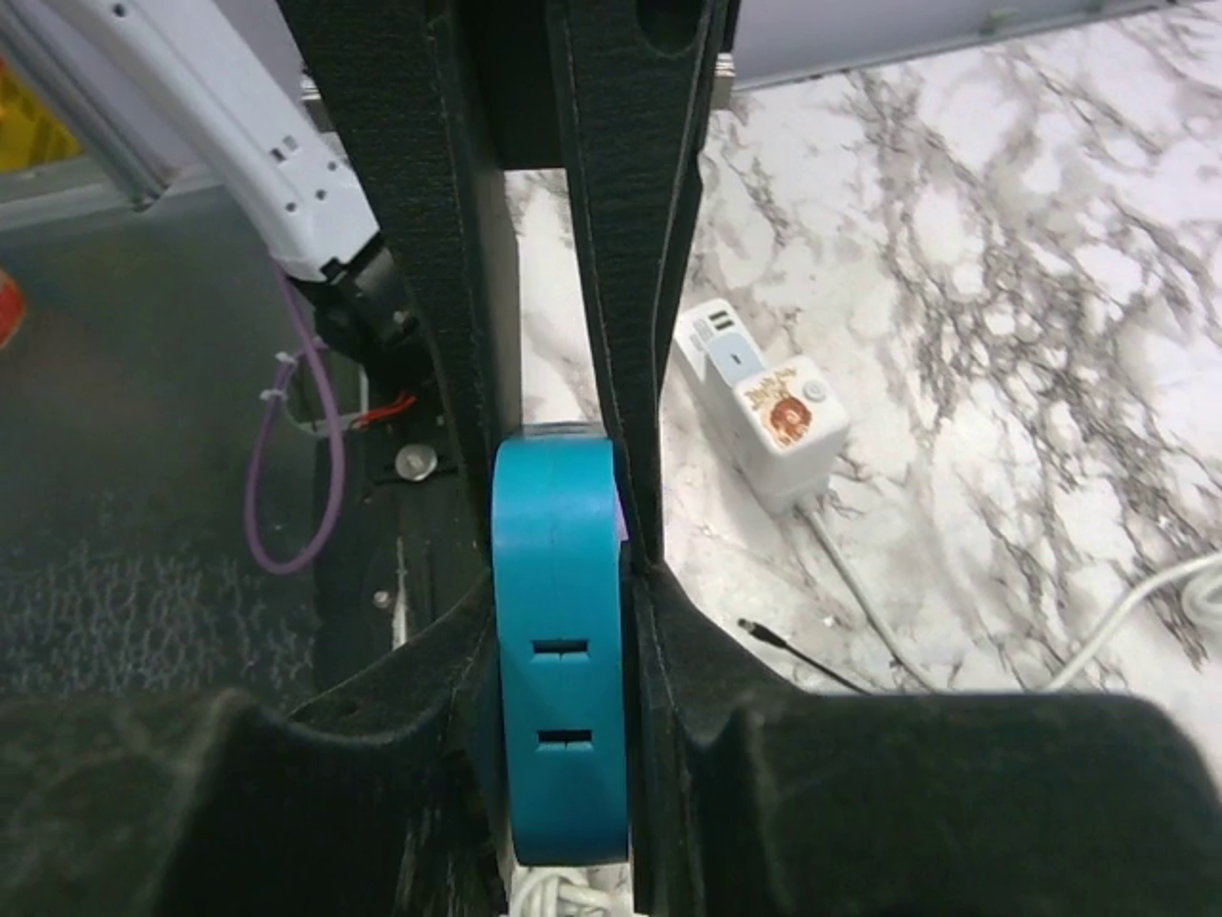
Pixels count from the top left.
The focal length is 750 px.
1. real length of the narrow blue slotted block at (554, 482) in meters? No need to be exact.
0.06
2. Would a 0.04 m slot accommodate the narrow blue slotted block at (554, 482) widthwise?
yes
3. What is the depth value of the narrow blue slotted block at (554, 482) in meters? No need to be exact.
0.10
